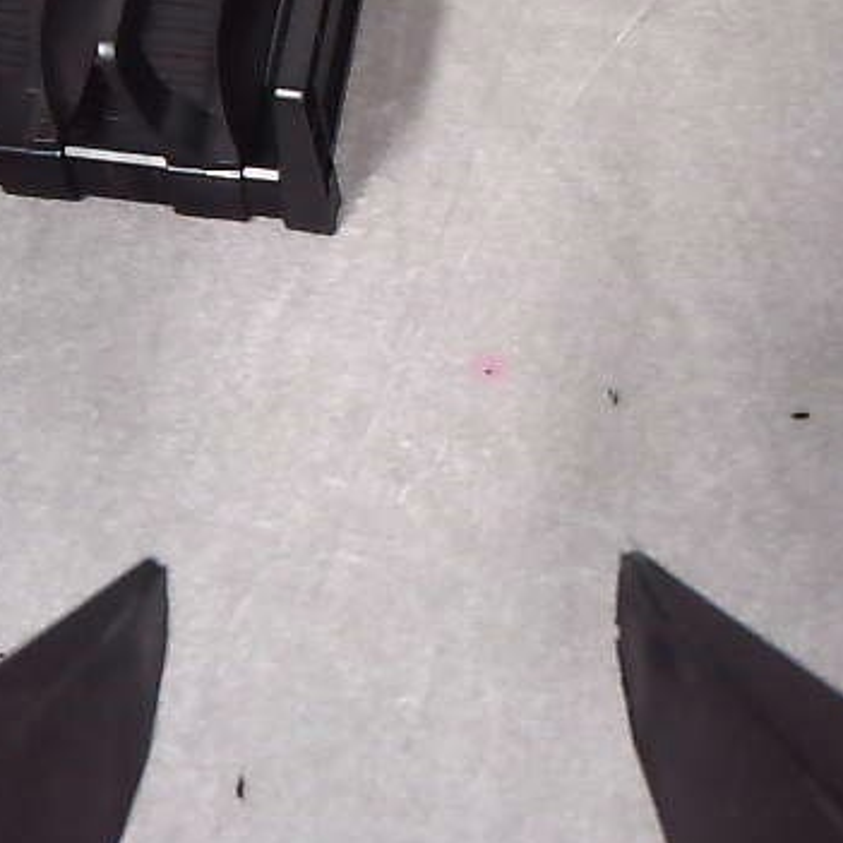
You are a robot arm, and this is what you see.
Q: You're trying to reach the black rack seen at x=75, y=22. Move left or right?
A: left
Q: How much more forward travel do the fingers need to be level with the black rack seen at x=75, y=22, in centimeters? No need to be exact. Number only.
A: 23
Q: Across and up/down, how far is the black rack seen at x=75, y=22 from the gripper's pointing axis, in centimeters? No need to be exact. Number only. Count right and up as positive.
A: [-9, 4]
